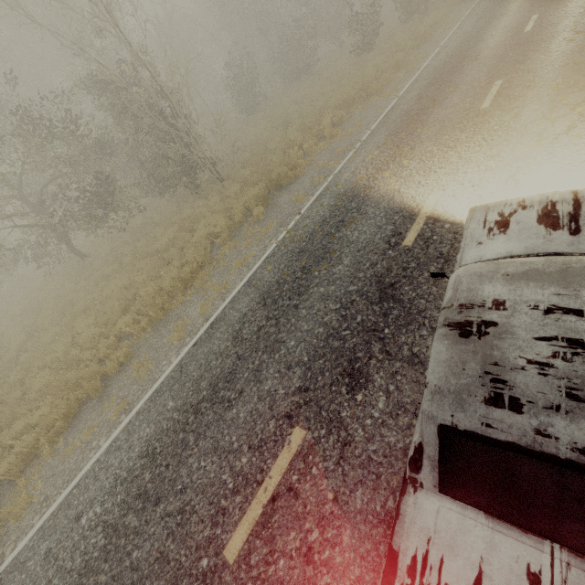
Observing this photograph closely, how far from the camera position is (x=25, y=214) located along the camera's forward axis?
14461 millimetres

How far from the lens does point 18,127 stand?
11.4m

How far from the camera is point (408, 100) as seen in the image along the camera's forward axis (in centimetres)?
1027

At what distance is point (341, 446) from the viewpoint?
3.36m

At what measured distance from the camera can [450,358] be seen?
205 cm

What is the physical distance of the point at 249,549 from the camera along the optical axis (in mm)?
3086

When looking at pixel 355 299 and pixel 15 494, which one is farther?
pixel 15 494

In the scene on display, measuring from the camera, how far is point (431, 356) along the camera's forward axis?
2186 millimetres

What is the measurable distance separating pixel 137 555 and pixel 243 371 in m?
2.58

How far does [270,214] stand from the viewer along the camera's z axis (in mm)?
9695

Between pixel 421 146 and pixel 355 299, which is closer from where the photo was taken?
pixel 355 299

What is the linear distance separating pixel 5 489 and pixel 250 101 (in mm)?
27594

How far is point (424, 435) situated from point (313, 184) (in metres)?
8.79

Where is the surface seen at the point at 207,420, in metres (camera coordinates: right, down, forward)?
(-1.35, 2.01, 4.61)

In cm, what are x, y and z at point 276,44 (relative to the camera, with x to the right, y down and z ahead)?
(-134, -2073, 2444)

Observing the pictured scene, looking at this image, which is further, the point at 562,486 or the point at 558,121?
the point at 558,121

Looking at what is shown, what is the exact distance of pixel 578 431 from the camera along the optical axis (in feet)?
5.02

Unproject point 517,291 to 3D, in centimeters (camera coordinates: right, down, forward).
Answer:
(163, -1, 211)

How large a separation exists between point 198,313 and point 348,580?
19.2 feet

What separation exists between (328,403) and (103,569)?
3.55 meters

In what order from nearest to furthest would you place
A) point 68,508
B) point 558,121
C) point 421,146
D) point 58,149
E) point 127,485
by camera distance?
point 127,485
point 68,508
point 558,121
point 421,146
point 58,149

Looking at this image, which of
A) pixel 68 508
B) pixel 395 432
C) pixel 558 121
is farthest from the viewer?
pixel 558 121

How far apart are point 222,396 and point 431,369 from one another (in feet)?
11.9
